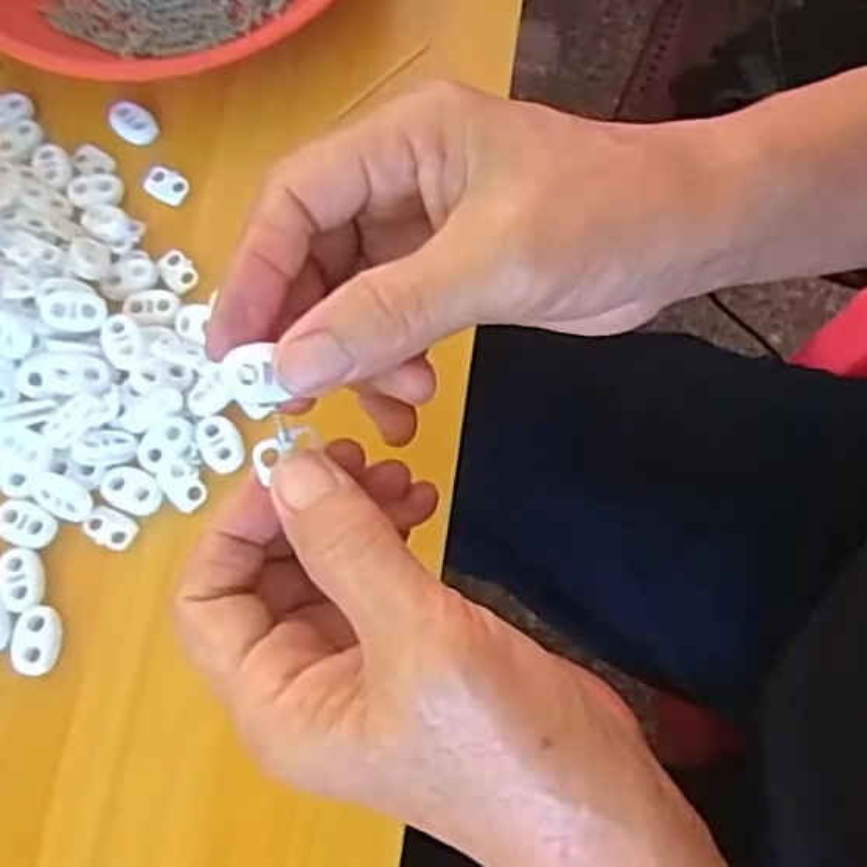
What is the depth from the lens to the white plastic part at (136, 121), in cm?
37.7
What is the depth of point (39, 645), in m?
0.298
